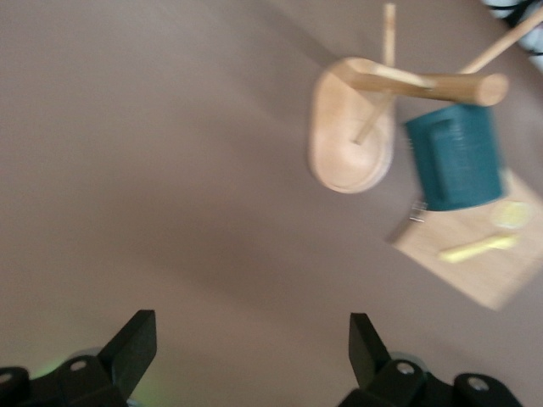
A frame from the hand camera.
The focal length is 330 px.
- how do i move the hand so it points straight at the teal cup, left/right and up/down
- Right 17.8 centimetres; up 9.0 centimetres
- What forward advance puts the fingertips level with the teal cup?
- 14.1 centimetres
